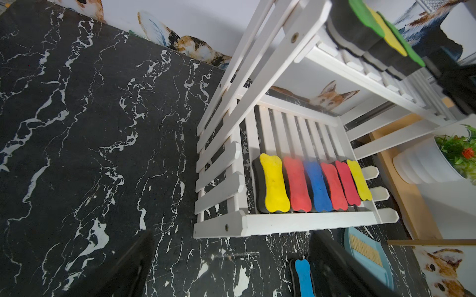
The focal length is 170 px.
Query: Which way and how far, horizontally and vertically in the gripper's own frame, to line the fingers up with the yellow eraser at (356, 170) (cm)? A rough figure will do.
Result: Right by 23 centimetres, then down by 9 centimetres.
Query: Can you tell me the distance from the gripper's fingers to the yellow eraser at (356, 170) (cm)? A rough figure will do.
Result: 31 centimetres.
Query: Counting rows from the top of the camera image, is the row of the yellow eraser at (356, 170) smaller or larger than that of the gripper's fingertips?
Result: Smaller.
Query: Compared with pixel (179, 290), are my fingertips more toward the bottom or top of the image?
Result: Top.
